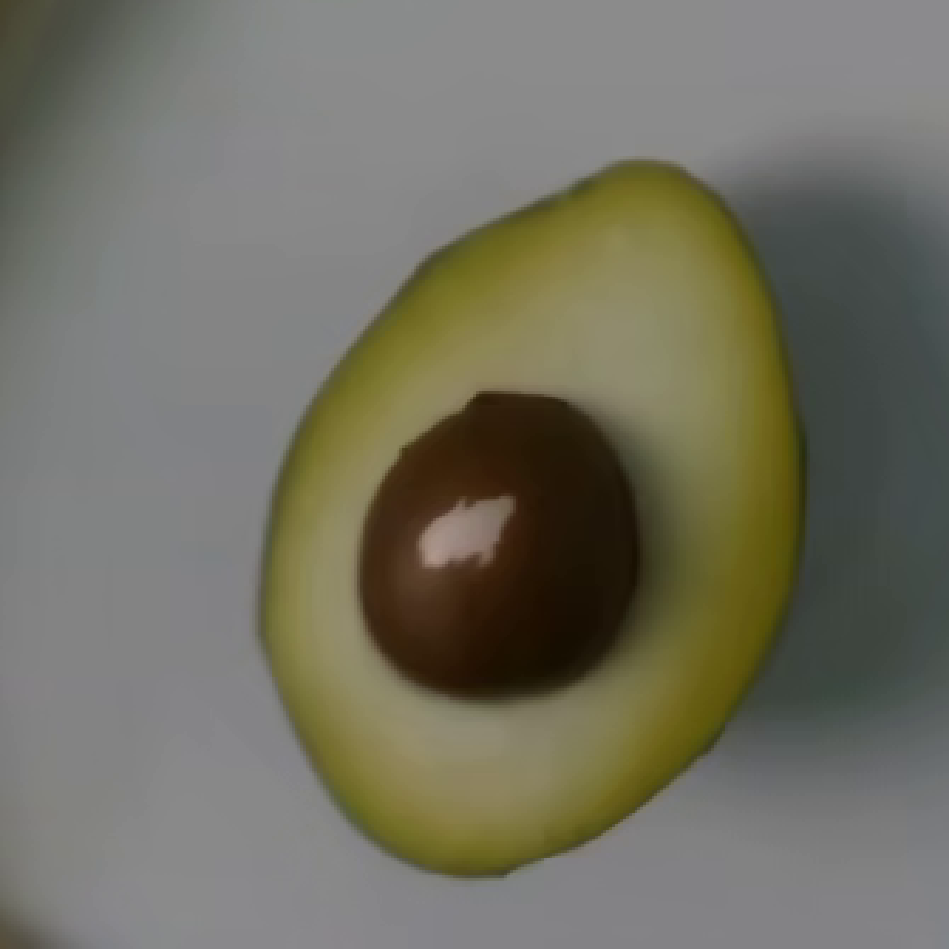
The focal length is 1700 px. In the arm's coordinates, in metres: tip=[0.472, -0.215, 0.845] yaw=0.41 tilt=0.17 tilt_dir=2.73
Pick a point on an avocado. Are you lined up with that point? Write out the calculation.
Avocado: at (536, 522)
Spot straight below the gripper: (478, 321)
Offset right in the picture ≈ 0.007 m
Offset up in the picture ≈ -0.018 m
Picture right, in the arm's axes = (cos(yaw), sin(yaw)) = (cos(0.41), sin(0.41)) = (0.917, 0.399)
Picture up, in the arm's axes = (-sin(yaw), cos(yaw)) = (-0.399, 0.917)
Move = offset right × picture right + offset up × picture up = 0.007 × (0.917, 0.399) + (-0.018) × (-0.399, 0.917) = (0.014, -0.014) m
Goal = tip + move = (0.472, -0.215) + (0.014, -0.014) = (0.486, -0.229) m
Distance to move = √(0.014² + (-0.014)²) = 0.01980 m
Lined up (within 0.02 m)? 0.01980 < 0.02, so yes
